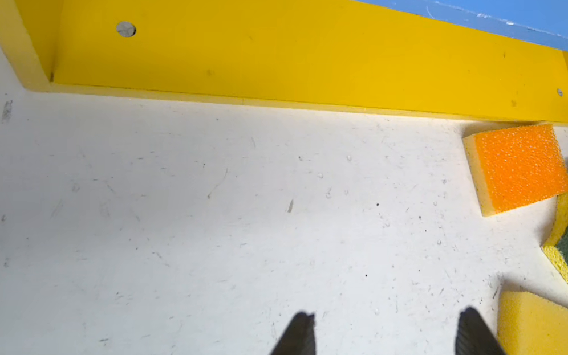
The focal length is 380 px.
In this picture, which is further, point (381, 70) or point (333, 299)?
point (381, 70)

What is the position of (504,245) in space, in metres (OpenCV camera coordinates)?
(0.197, 0.059, 0.323)

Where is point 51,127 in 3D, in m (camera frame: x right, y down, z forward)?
(-0.120, -0.028, 0.245)

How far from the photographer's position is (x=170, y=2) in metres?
0.264

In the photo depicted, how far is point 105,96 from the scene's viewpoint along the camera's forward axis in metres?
0.255

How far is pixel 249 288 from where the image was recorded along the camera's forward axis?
0.258 m

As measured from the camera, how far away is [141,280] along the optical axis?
9.61 inches

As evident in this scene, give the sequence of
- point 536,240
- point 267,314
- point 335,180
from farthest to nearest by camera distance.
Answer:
point 536,240, point 335,180, point 267,314

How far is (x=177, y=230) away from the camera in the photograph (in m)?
0.253

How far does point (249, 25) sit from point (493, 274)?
0.899ft

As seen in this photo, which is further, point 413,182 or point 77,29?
point 413,182

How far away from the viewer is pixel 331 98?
0.287m

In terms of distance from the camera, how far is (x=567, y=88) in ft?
1.261

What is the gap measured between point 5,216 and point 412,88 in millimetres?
266

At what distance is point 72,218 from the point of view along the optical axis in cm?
24.1

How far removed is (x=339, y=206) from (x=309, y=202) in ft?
0.074

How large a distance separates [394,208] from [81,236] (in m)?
0.195

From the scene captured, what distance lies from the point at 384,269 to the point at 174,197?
0.148 m

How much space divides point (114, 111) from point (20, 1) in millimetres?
86

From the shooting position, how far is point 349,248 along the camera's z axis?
0.922 feet

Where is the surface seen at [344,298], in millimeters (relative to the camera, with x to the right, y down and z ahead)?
(43, 75, 273)

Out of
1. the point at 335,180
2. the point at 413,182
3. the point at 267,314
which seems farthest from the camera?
the point at 413,182

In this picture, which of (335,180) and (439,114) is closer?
(335,180)
